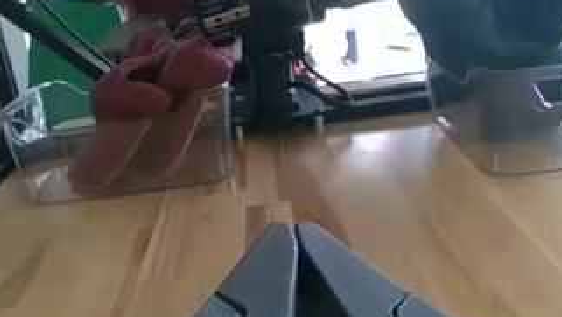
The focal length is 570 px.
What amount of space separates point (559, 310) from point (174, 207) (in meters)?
0.35

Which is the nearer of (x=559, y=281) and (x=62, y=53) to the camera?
(x=559, y=281)

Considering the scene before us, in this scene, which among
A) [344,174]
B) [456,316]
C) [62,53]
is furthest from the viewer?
[62,53]

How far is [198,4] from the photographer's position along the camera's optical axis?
58.4 cm

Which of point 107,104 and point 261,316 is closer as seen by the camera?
point 261,316

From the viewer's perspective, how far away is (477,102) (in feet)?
1.85

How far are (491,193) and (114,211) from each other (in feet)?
1.21

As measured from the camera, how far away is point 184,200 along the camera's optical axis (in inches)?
23.13

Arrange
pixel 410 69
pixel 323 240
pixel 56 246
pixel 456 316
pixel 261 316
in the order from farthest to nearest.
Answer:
pixel 410 69 → pixel 56 246 → pixel 456 316 → pixel 323 240 → pixel 261 316

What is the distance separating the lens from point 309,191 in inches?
22.70

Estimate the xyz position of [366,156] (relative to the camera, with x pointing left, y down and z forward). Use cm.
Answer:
(-9.6, -0.2, 64.5)

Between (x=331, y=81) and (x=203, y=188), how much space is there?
0.966 ft

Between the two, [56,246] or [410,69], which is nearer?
[56,246]

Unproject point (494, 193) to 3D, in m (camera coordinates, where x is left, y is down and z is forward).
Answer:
(-0.194, 0.032, 0.529)

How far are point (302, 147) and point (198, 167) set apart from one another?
137 mm

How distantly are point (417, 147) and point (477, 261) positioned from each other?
0.779ft

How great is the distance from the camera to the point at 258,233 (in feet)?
1.66

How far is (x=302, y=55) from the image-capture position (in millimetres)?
757

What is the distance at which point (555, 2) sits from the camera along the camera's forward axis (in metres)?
0.61

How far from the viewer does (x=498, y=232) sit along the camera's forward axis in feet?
1.52

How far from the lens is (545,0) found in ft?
2.00

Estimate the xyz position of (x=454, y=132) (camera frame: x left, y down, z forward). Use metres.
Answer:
(-0.195, -0.030, 0.653)

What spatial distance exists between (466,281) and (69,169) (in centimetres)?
42.5
